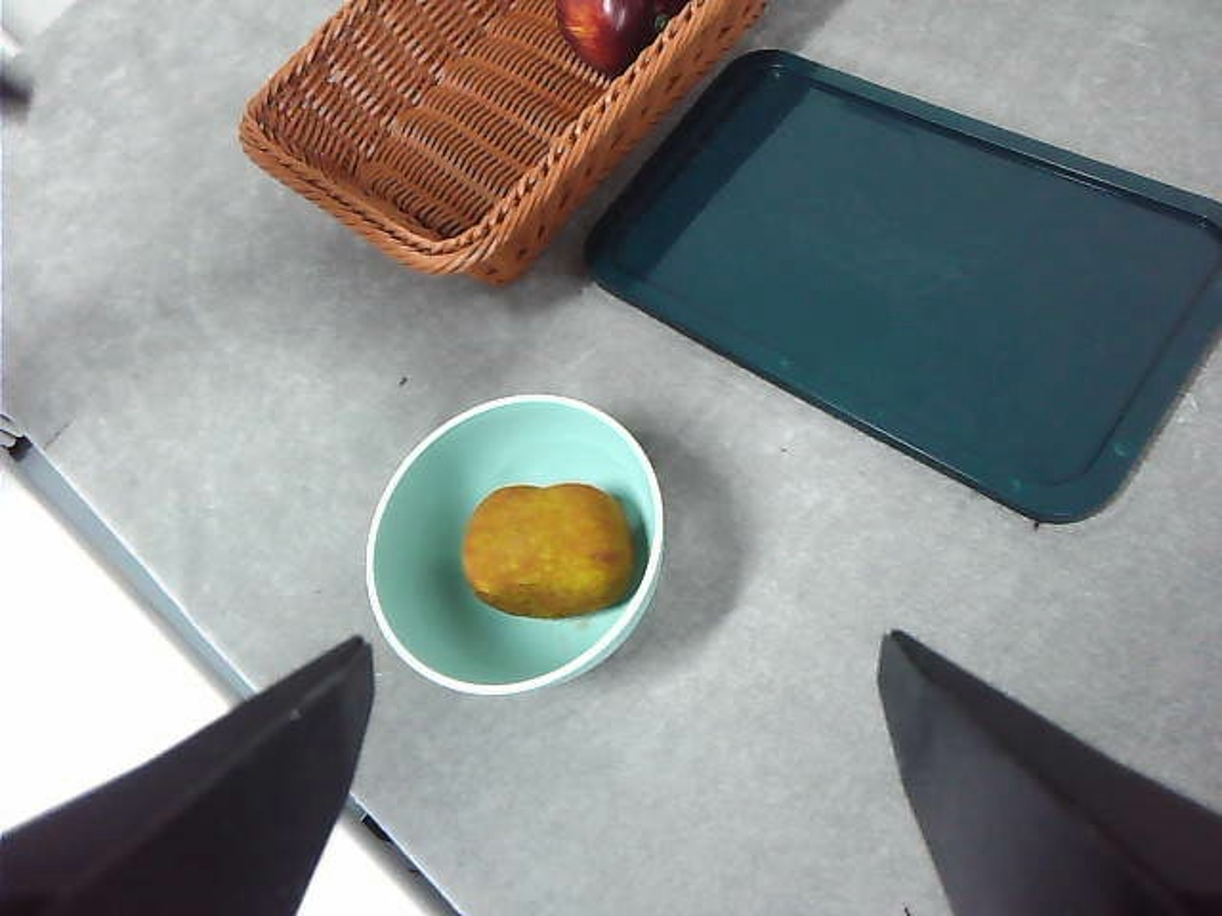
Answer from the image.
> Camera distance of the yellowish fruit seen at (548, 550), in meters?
0.334 m.
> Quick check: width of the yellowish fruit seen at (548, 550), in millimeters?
69 mm.
